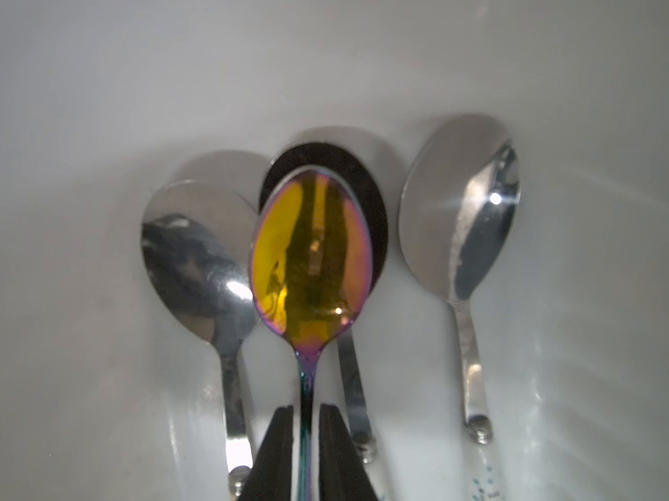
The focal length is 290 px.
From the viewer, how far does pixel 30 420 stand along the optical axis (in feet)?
0.291

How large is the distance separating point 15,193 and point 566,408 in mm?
184

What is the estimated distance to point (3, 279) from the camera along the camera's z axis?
8.0cm

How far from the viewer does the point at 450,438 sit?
0.110 metres

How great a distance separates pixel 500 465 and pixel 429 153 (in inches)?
4.30

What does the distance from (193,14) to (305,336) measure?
0.087 metres

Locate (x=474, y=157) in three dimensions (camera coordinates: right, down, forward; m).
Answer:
(0.037, -0.023, 0.084)

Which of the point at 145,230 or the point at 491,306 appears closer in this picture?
the point at 145,230

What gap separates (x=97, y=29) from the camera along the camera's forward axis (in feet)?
0.243

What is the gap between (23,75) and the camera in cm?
7.3

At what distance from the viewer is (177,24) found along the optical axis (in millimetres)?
77

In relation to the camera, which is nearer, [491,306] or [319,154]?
[319,154]

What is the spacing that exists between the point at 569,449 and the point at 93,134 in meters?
0.177

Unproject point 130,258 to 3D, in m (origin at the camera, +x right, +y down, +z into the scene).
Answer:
(-0.064, 0.002, 0.086)

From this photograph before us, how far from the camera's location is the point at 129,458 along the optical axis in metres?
0.096

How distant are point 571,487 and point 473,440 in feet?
0.116

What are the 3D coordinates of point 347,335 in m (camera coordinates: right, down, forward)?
(0.004, 0.026, 0.097)

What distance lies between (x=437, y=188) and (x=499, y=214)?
0.81 inches

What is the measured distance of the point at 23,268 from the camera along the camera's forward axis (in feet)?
0.265

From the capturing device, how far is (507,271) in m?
0.101

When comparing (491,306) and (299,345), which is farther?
(491,306)
